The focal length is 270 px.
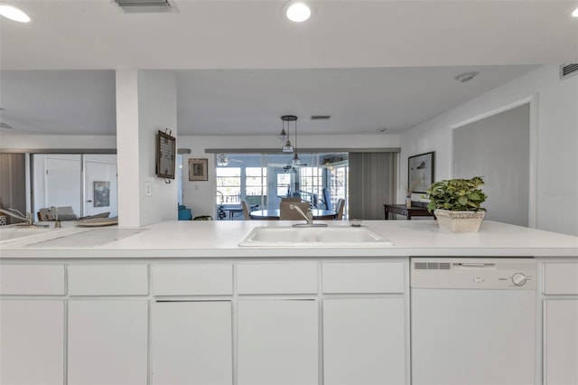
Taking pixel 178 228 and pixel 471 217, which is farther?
pixel 178 228

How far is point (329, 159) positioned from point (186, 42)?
518 centimetres

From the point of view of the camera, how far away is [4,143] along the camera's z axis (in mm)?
5691

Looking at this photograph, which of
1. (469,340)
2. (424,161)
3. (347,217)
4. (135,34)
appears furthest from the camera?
(347,217)

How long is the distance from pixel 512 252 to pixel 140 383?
1.77 metres

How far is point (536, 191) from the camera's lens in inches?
93.9

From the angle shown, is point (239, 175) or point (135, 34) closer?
point (135, 34)

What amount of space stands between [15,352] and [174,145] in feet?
5.34

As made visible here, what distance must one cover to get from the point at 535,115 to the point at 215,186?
5240 millimetres

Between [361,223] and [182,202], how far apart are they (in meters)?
5.00

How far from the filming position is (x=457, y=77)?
8.55 feet

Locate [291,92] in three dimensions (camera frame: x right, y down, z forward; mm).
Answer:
(26, -1156, 3076)

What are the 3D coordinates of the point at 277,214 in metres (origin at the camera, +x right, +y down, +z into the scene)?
(-0.17, 0.32, 3.88)

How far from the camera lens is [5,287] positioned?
1.20 m

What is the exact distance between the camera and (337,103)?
353 cm

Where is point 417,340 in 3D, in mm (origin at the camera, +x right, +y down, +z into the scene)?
(581, 667, 1199)

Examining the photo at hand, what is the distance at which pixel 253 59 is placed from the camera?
5.67 feet

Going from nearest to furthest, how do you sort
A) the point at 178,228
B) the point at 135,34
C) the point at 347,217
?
the point at 135,34 < the point at 178,228 < the point at 347,217

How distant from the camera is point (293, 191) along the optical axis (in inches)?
255

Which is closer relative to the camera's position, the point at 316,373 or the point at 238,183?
the point at 316,373

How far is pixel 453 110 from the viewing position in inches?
146

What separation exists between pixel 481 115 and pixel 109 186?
27.4 feet

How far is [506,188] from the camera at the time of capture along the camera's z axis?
2758mm
